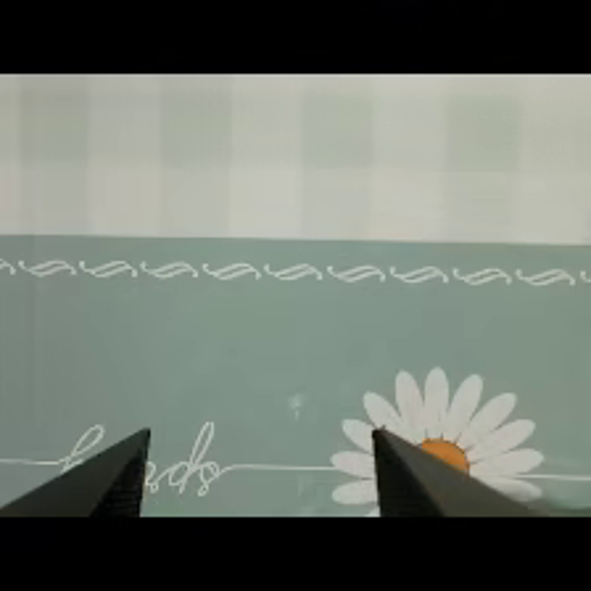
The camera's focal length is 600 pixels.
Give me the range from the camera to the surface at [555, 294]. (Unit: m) 0.339
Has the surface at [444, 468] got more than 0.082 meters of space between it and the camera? yes
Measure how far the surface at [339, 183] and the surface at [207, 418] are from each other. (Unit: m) 0.154
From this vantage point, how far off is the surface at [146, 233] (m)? 0.346
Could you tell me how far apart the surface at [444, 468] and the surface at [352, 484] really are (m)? 0.196
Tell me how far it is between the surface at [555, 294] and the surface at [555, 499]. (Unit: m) 0.117
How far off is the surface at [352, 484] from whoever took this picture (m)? 0.350
